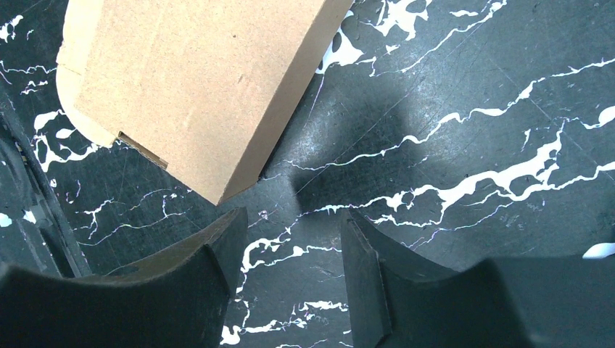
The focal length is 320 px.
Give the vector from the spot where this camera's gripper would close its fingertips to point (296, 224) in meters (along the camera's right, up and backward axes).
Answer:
(0.000, -0.012, -0.049)

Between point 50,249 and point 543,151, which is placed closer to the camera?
point 543,151

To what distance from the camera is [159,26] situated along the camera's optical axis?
136mm

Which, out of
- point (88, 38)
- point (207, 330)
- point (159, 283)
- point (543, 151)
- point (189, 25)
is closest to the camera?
point (159, 283)

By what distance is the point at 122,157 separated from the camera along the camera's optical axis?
21.9cm

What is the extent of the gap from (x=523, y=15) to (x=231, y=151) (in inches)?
5.92

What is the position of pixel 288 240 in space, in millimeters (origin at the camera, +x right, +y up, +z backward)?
(-13, -41, -202)

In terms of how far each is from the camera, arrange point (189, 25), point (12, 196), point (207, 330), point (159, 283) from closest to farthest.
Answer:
1. point (159, 283)
2. point (207, 330)
3. point (189, 25)
4. point (12, 196)

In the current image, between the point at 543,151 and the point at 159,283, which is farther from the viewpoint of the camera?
the point at 543,151

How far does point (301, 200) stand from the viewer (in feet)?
0.637

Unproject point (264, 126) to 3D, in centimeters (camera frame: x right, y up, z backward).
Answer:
(-2.0, 2.3, -14.2)

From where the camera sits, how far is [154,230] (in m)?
0.226

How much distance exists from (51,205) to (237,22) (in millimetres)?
253

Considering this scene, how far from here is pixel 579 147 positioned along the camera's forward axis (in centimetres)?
15.3

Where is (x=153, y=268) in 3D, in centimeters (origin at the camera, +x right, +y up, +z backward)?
(-3.7, -2.2, -7.6)

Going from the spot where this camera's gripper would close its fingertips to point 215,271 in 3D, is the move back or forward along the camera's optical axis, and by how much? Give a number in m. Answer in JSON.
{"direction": "back", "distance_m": 0.052}

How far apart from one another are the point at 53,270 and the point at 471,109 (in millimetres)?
340

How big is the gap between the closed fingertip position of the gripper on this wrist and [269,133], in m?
0.041

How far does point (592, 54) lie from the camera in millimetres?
144

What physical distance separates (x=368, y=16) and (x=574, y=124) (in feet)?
0.378

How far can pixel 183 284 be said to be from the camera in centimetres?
7.2

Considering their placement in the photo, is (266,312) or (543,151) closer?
(543,151)

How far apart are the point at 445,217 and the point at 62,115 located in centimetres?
26.7

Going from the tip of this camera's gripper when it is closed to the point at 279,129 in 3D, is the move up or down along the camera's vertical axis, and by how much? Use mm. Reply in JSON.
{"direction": "up", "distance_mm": 43}

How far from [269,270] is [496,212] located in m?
0.141

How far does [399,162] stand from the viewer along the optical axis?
175mm

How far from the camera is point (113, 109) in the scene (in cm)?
15.0
